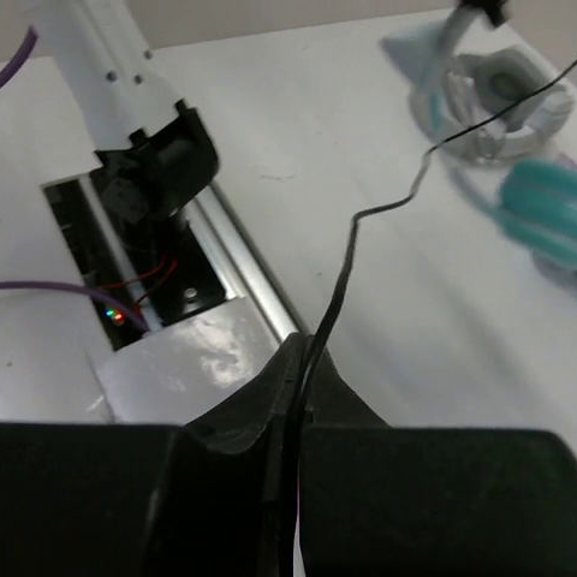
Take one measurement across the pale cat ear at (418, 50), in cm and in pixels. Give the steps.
Physical span ≈ 3.0 cm
Opposite edges: (411, 28), (426, 73)
Span in the image = √((426 − 411)² + (73 − 28)²) = 47 px
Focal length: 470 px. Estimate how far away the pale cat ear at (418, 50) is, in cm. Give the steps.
Depth = focal length × physical span / span in the image = 470 × 3.0 / 47 = 30.0 cm
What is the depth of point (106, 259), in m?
0.46
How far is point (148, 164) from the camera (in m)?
0.35
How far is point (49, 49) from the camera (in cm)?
32.2
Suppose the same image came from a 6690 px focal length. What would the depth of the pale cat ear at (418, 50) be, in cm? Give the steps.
Depth = focal length × physical span / span in the image = 6690 × 3.0 / 47 = 427.0 cm
